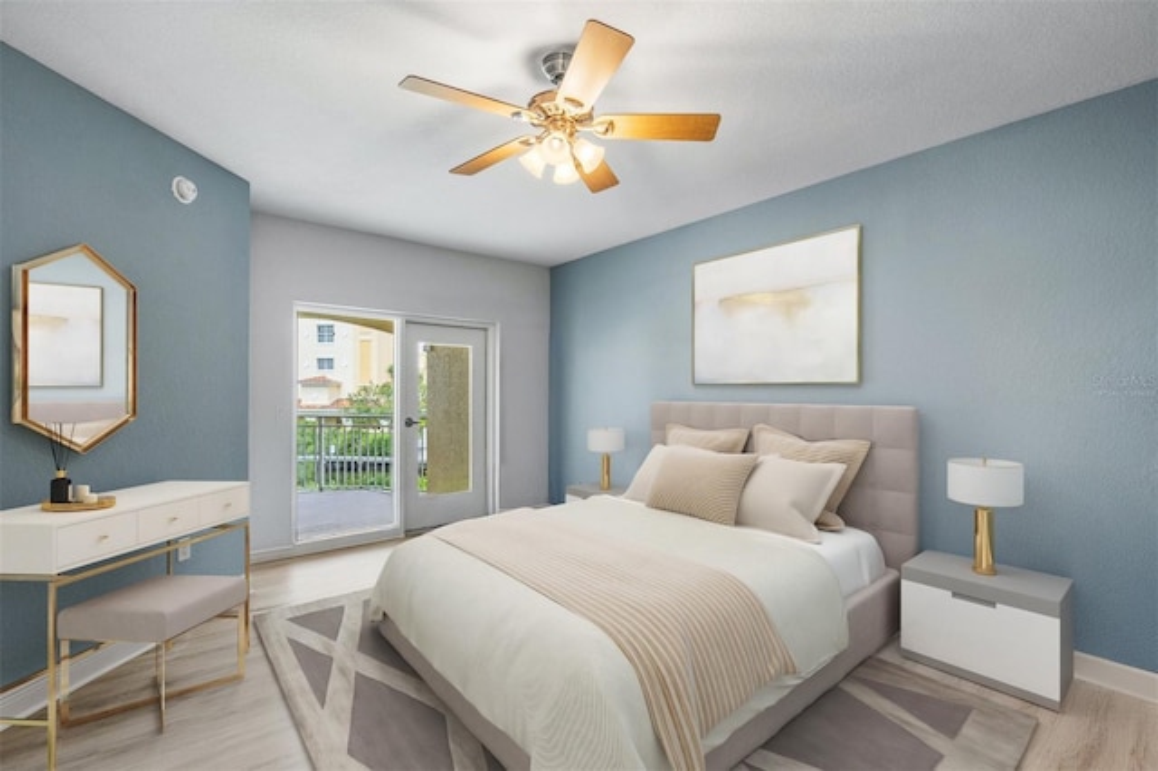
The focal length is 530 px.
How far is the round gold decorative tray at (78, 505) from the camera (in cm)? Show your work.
Opposite edges: (40, 509), (116, 500)
Real size ≈ 29.5 cm
Apparent size = √((116 − 40)² + (509 − 500)²) = 77 px
Distance = focal length × real size / apparent size = 530 × 29.5 / 77 = 203.1 cm
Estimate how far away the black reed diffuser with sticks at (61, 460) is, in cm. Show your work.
Opposite edges: (60, 425), (59, 504)
Real size ≈ 34.2 cm
Apparent size = √((60 − 59)² + (504 − 425)²) = 79 px
Distance = focal length × real size / apparent size = 530 × 34.2 / 79 = 229.4 cm
